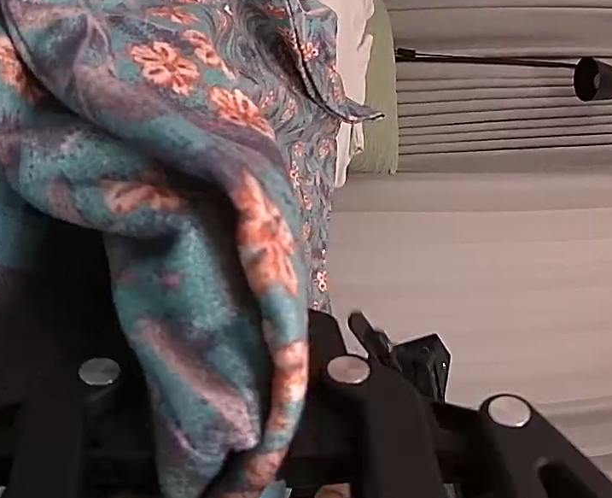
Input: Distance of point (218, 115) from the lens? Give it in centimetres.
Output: Roughly 10.3 centimetres.
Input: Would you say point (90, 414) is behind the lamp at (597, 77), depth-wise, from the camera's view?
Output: No
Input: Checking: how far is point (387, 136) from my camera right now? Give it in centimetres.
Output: That's 135.7 centimetres.
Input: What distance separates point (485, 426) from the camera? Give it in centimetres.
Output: It's about 7.4 centimetres away.
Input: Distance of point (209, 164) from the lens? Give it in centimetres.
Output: 8.2 centimetres from the camera.
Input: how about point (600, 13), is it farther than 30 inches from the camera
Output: Yes
